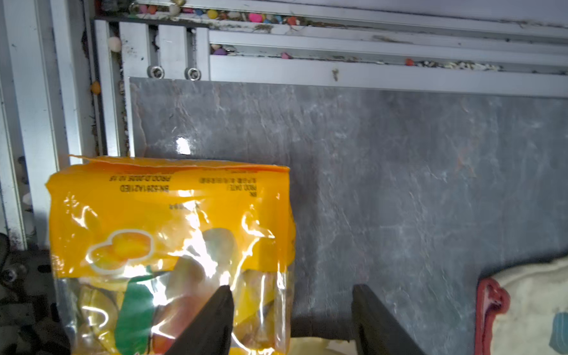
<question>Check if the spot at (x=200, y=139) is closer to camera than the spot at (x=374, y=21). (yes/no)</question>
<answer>yes</answer>
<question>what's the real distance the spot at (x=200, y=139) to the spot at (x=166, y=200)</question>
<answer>6.8 cm</answer>
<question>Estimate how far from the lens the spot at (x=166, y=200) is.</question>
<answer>12.1 cm</answer>
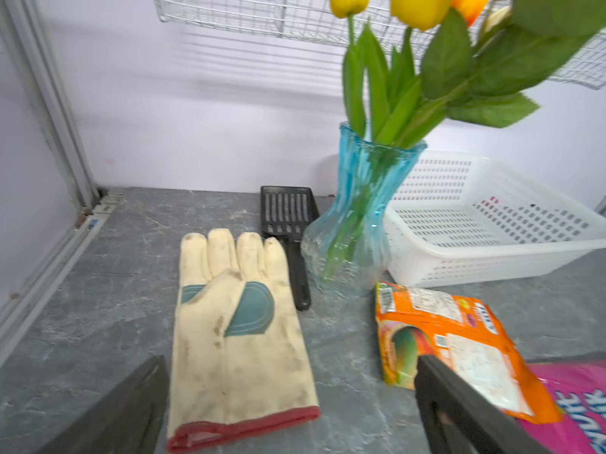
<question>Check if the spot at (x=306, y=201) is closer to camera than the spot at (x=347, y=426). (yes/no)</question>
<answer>no</answer>
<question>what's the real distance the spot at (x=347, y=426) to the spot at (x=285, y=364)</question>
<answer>7.4 cm</answer>
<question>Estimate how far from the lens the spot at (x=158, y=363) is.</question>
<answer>9.3 cm</answer>
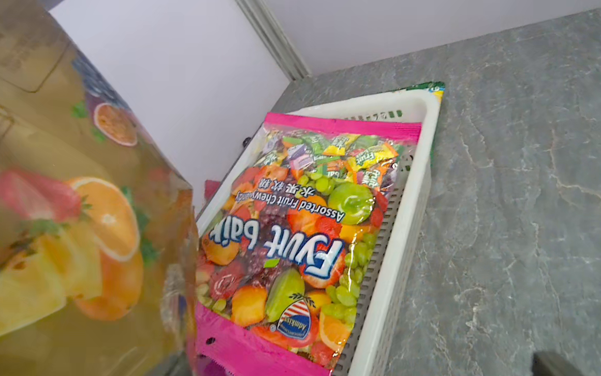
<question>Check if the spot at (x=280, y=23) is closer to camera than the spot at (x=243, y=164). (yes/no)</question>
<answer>no</answer>
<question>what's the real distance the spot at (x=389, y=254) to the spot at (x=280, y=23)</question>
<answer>66.2 cm</answer>
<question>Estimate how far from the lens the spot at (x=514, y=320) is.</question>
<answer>27.3 cm</answer>
